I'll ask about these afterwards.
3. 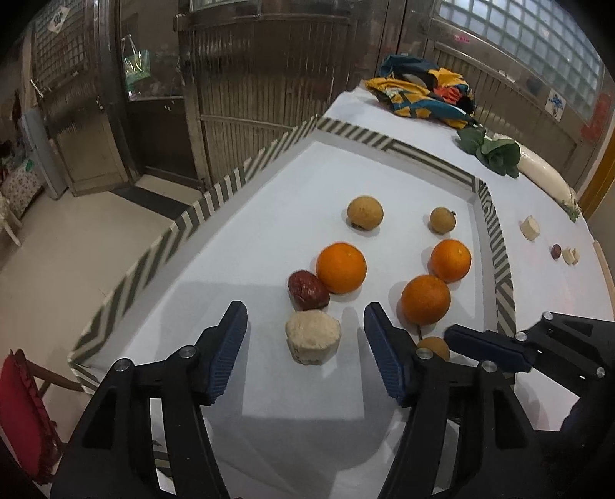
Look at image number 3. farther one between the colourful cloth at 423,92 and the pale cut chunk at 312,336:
the colourful cloth
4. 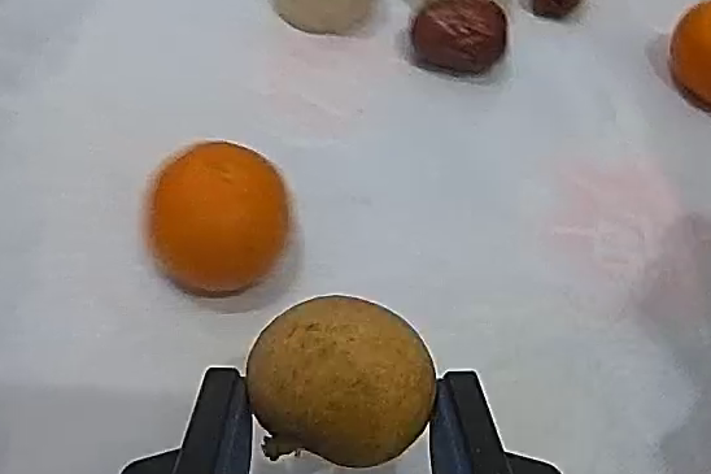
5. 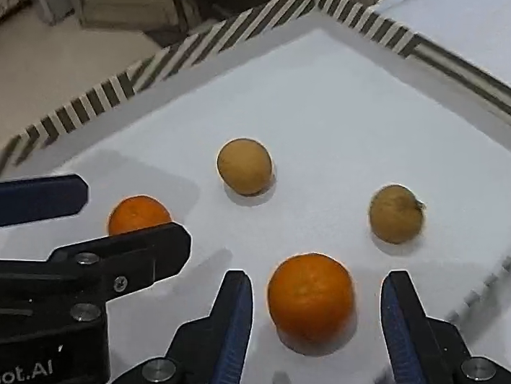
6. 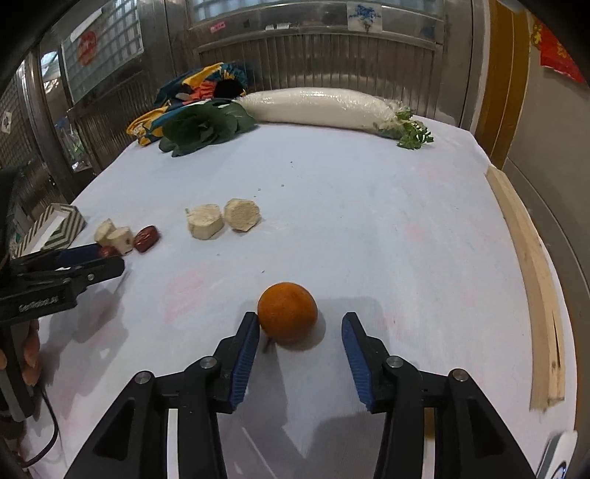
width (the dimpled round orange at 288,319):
3.2 centimetres
